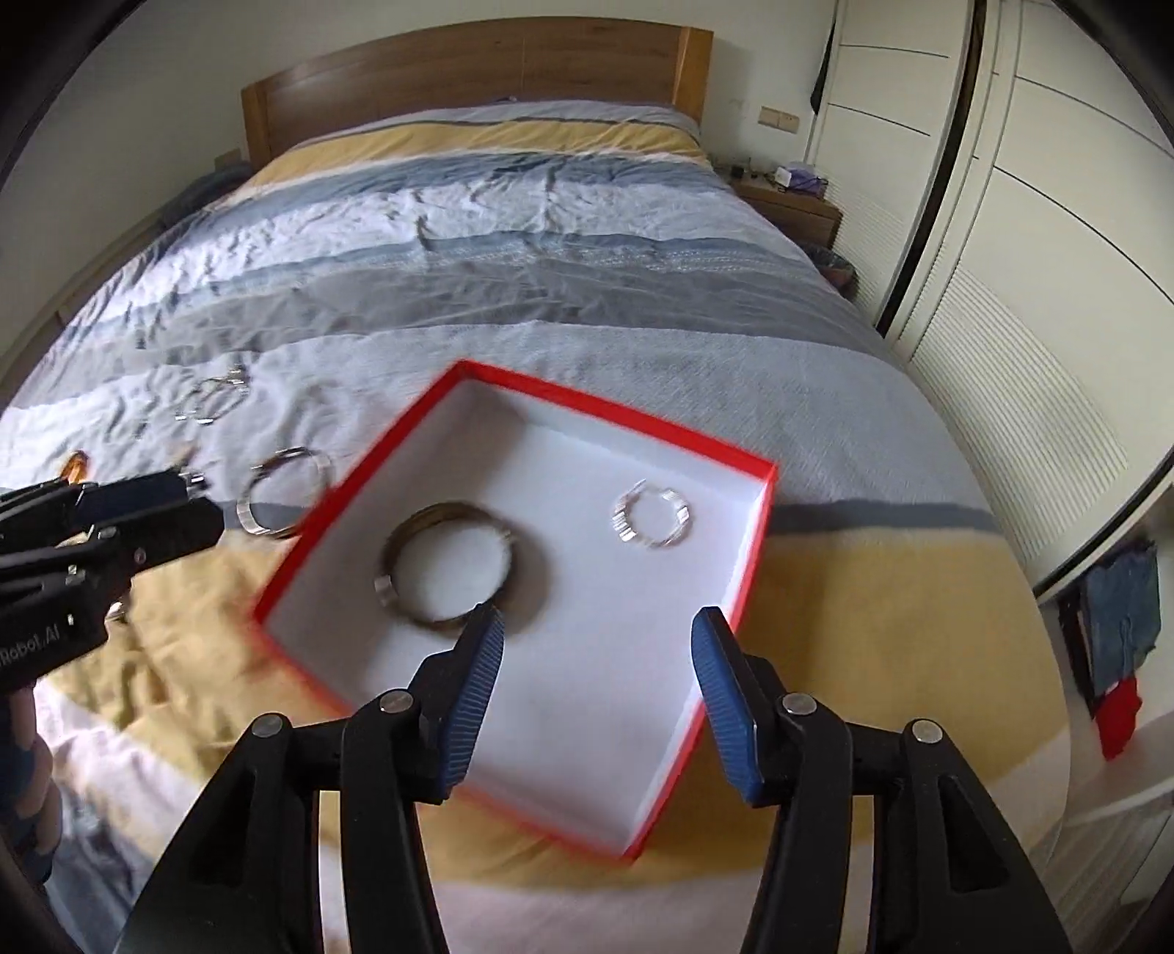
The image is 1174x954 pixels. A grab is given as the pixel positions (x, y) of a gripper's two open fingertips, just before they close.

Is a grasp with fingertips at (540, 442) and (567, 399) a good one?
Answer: Yes

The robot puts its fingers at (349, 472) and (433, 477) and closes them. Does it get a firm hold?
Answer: Yes

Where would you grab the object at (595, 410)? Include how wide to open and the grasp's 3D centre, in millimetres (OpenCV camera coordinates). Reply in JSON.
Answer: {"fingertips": [[344, 739], [371, 690]], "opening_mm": 28, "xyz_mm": [-108, 97, 166]}

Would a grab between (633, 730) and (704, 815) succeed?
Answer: Yes

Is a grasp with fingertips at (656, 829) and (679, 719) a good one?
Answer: No

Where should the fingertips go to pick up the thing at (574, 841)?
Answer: [[610, 798], [646, 873]]

